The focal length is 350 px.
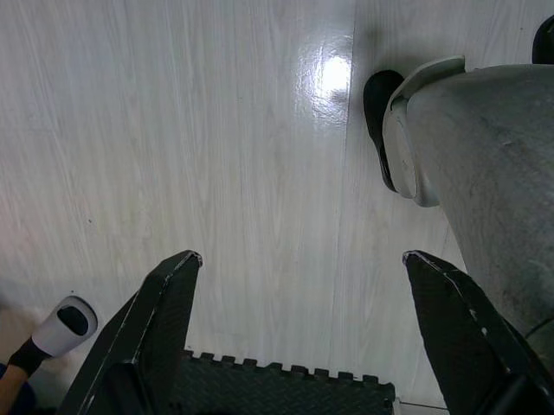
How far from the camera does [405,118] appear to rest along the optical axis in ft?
0.776

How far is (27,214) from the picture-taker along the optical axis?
0.715 metres

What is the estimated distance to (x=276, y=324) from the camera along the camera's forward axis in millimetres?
729

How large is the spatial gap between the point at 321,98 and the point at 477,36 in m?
0.231

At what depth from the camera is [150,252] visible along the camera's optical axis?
2.316ft

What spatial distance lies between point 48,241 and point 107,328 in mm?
797

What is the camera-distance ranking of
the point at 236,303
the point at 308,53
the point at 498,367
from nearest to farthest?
the point at 498,367, the point at 308,53, the point at 236,303

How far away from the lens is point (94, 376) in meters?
0.064

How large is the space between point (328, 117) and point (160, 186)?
0.323 metres

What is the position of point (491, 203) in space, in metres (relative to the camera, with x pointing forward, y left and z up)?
(0.108, -0.065, 0.001)

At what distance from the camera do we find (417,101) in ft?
0.693

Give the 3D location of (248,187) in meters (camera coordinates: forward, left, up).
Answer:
(0.629, 0.055, 0.034)

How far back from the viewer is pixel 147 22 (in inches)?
21.18

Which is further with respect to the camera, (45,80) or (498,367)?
(45,80)

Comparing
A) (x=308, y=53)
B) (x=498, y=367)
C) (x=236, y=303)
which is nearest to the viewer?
(x=498, y=367)

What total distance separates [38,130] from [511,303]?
747 mm

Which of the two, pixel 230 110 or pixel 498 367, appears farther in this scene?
pixel 230 110

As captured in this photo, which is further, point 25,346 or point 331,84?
point 25,346

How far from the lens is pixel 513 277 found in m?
0.097

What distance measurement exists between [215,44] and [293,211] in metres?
0.300

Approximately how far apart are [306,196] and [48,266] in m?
0.575

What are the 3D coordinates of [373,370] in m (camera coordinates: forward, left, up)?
(0.744, -0.198, -0.344)

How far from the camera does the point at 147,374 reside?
2.80 inches
